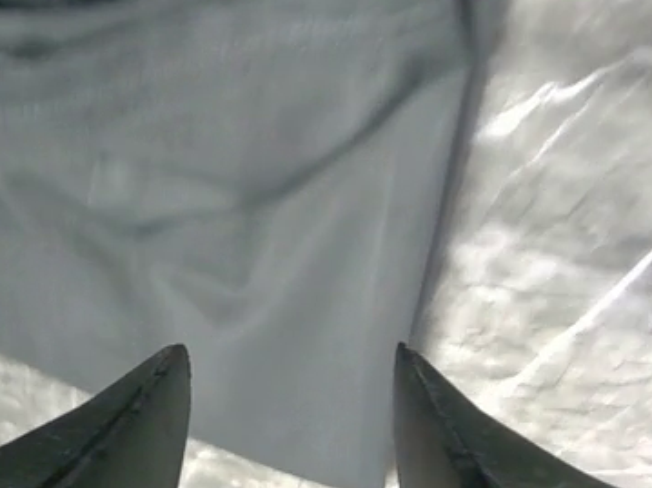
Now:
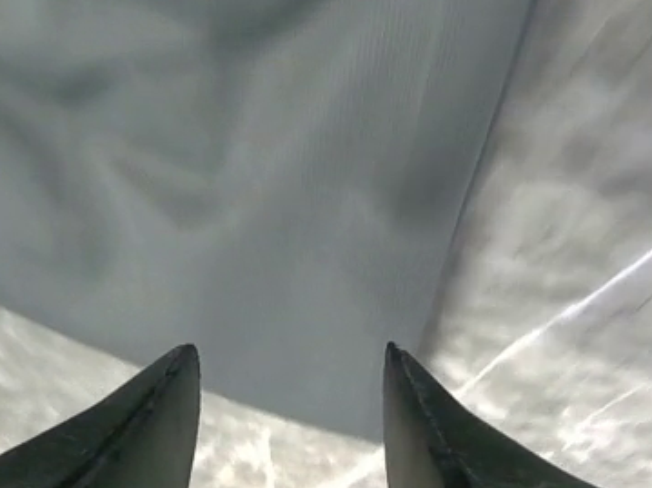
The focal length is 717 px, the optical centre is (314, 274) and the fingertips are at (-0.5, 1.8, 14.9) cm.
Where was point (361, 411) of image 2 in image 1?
[357, 468]
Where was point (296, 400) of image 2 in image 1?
[304, 458]
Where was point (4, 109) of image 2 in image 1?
[93, 242]
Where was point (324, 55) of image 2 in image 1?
[317, 210]
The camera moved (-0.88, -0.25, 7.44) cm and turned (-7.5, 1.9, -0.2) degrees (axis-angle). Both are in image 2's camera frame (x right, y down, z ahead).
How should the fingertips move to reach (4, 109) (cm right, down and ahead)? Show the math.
Same point in image 1: (93, 242)
Lens distortion: small
With the camera's turn undone = (93, 242) rotated by (7.5, -1.9, 0.2) degrees = (63, 145)
Shift in x = 63 - 4 = 59 px
Pixels from centre = 63 - 314 = -251 px
Depth = (focal length * move right - pixels from centre * move ahead) / shift = (717 * (-0.88) - (-251) * 7.44) / 59 = (-630.96 - (-1867.44)) / 59 = 1236.48 / 59 = 21.0 cm
Right of the camera = (x - centre x) * depth / focal length = (4 - 314) * 21.0 / 717 = -9.1 cm
Down from the camera = (y - centre y) * depth / focal length = (109 - 274) * 21.0 / 717 = -4.8 cm
From the fingertips = (right, down, depth) - fingertips = (-9.1, -4.8, 21.0) - (-0.5, 1.8, 14.9) = (-8.6, -6.6, 6.1) cm
Between the fingers? no
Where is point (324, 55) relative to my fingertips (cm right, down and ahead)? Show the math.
Same point in image 1: (317, 210)
Lens distortion: small
With the camera's turn undone = (317, 210) rotated by (7.5, -1.9, 0.2) degrees = (293, 114)
Shift in y = 114 - 55 = 59 px
Pixels from centre = 114 - 274 = -160 px
Depth = (focal length * move down - pixels from centre * move ahead) / shift = (717 * (-0.25) - (-160) * 7.44) / 59 = (-179.25 - (-1190.4)) / 59 = 1011.15 / 59 = 17.1 cm
Right of the camera = (x - centre x) * depth / focal length = (324 - 314) * 17.1 / 717 = 0.2 cm
Down from the camera = (y - centre y) * depth / focal length = (55 - 274) * 17.1 / 717 = -5.2 cm
From the fingertips = (right, down, depth) - fingertips = (0.2, -5.2, 17.1) - (-0.5, 1.8, 14.9) = (0.7, -7.0, 2.2) cm
Between the fingers? no
